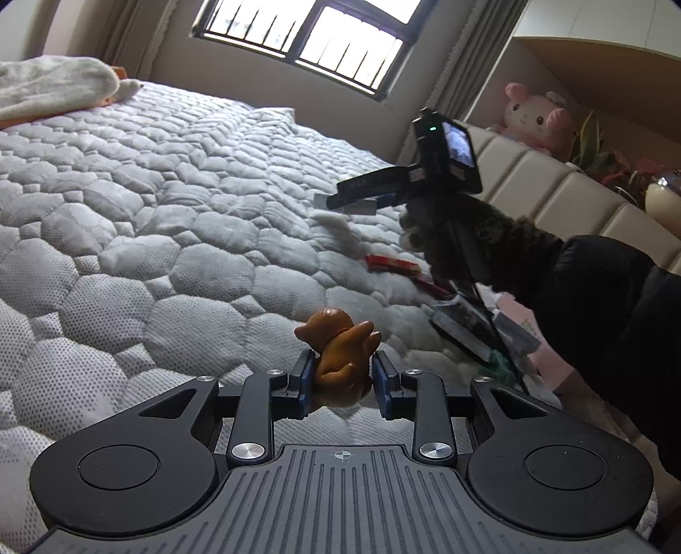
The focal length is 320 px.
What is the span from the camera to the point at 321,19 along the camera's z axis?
154.9 cm

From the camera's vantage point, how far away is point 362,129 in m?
1.99

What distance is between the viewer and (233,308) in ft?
0.76

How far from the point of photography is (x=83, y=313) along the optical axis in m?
0.16

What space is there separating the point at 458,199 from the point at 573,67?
1433 millimetres

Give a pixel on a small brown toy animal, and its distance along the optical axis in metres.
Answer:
(341,354), 0.119 metres

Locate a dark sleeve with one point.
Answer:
(617, 307)

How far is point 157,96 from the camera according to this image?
744 mm

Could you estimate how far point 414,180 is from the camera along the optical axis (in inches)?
10.57

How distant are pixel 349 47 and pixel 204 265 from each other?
2110 mm

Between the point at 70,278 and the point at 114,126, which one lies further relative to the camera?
the point at 114,126

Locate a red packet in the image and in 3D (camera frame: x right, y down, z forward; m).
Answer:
[392,264], at (0.067, -0.020, 0.414)

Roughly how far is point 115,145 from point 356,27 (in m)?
1.97

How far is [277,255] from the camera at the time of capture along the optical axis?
0.31 metres

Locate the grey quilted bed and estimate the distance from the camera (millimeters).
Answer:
[170, 239], 260 millimeters

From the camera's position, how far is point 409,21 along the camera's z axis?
1598 mm

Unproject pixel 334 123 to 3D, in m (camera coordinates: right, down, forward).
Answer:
(-0.046, -1.047, 1.944)

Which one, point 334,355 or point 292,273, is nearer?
point 334,355

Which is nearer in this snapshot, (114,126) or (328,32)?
(114,126)

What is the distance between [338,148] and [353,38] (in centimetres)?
130.6

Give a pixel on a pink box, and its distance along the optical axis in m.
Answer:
(549, 362), 0.364 m

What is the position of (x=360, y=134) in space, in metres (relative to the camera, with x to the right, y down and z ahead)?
(0.130, -0.992, 2.007)
